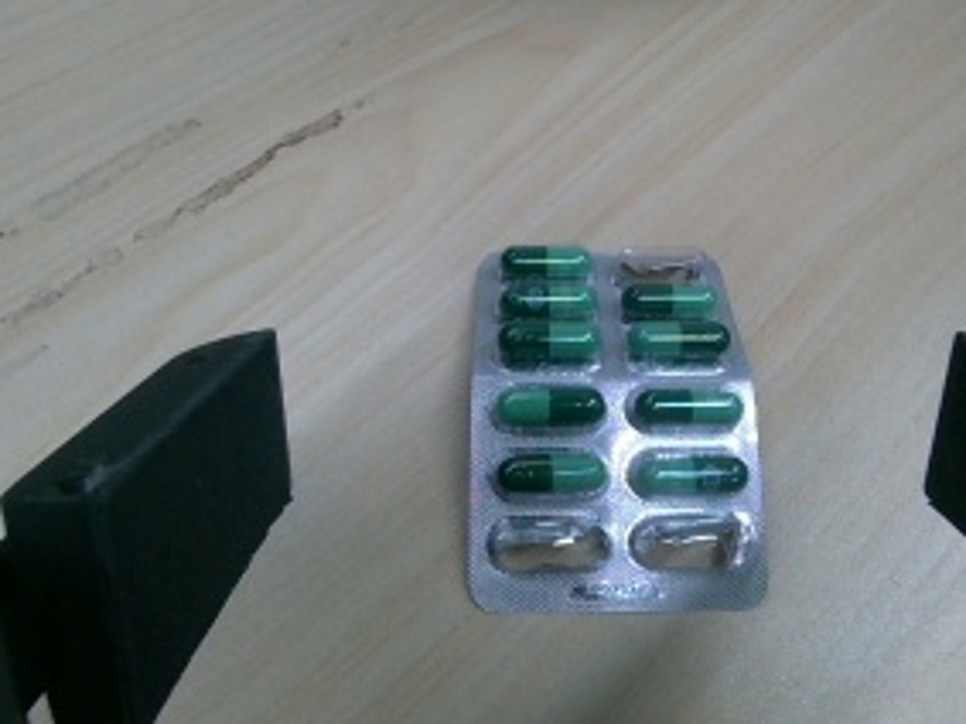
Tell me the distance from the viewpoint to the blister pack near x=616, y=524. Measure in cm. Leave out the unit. 14.7
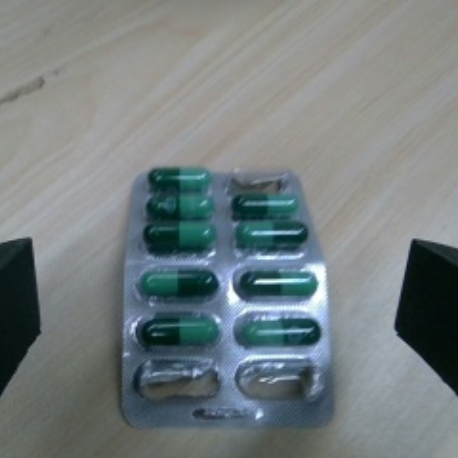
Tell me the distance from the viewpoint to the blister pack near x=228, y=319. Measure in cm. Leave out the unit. 11.9
